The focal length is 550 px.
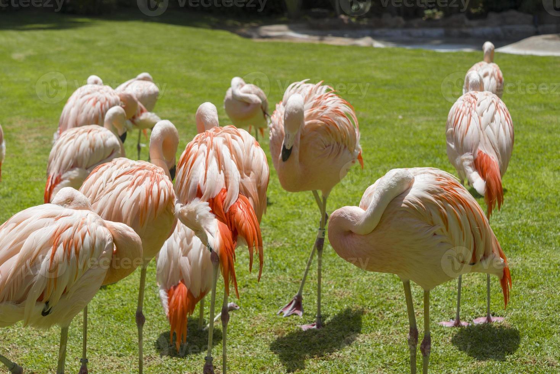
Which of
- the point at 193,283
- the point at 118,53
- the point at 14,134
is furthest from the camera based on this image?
the point at 118,53

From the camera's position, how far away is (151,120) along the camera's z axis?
704 centimetres

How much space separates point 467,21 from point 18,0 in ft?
62.6

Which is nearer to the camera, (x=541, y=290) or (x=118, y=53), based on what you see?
(x=541, y=290)

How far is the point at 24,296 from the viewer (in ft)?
9.10

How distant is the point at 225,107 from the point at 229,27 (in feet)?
54.0

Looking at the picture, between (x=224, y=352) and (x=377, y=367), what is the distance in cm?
105

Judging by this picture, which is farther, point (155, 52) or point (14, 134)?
point (155, 52)

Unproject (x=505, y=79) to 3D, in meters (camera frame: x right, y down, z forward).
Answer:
(5.01, -2.40, 12.27)

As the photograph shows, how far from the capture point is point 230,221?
126 inches

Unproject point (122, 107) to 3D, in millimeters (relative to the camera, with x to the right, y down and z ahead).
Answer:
(-1803, -905, 6301)

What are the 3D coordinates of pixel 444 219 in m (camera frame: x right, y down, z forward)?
(0.92, 0.18, 3.10)

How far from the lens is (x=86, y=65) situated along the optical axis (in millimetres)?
14797

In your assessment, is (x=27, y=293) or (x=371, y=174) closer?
(x=27, y=293)

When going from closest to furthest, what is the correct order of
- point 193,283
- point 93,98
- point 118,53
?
point 193,283
point 93,98
point 118,53

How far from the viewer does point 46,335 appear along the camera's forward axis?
4.09 meters

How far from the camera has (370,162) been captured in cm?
742

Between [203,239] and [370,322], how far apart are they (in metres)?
1.61

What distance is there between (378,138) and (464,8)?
1528 cm

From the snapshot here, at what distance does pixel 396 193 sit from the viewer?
121 inches

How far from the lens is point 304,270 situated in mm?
5012

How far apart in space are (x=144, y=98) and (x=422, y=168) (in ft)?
17.3

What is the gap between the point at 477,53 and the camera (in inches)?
621
